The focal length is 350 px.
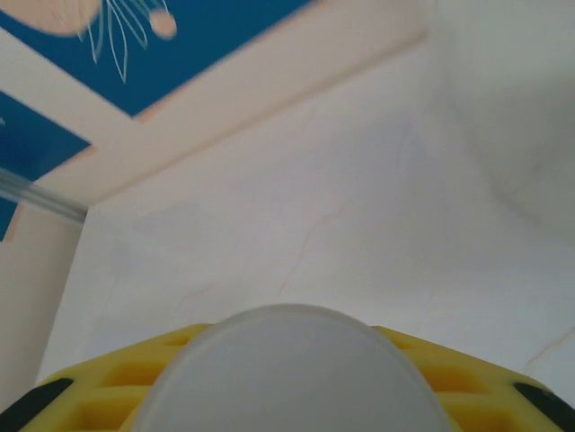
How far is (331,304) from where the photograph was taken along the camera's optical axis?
404 millimetres

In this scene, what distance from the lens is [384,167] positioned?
43.8cm

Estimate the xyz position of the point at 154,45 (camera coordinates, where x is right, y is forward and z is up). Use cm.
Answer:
(-18.8, 50.0, 24.3)

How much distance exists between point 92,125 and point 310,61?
0.412 meters

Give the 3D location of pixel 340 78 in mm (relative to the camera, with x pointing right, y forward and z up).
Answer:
(85, 544, 212)

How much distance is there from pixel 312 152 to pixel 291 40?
159 mm

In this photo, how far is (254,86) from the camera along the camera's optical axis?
1.857ft

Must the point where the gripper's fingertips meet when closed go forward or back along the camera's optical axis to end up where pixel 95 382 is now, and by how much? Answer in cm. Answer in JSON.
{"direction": "back", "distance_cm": 3.2}

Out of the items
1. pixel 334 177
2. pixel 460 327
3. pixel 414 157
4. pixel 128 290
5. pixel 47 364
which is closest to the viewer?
pixel 460 327

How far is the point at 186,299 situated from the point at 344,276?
26.7 centimetres

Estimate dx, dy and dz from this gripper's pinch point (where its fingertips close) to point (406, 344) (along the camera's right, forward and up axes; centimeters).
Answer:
(2.6, -1.3, 0.4)

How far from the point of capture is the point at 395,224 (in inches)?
15.73

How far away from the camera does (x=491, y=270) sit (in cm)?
32.6

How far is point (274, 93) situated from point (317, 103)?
7.5 centimetres

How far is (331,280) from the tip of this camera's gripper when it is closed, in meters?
0.330

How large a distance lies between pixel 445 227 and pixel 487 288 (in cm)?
7.3

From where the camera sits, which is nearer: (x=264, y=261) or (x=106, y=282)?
(x=264, y=261)

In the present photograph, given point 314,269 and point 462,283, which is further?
point 314,269

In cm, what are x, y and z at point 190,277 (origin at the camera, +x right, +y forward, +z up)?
(-15.0, 55.9, -9.8)

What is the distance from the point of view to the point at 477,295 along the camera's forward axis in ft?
1.065

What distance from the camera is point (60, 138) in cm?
67.1

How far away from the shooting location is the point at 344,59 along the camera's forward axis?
52.1cm

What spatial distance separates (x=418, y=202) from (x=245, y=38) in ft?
1.065

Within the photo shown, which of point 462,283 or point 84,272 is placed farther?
point 84,272

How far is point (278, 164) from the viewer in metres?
0.550

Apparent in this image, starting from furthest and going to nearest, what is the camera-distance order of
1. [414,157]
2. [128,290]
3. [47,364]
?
[47,364] → [128,290] → [414,157]

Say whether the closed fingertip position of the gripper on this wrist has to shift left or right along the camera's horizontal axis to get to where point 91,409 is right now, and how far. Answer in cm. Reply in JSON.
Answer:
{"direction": "left", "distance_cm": 3.4}
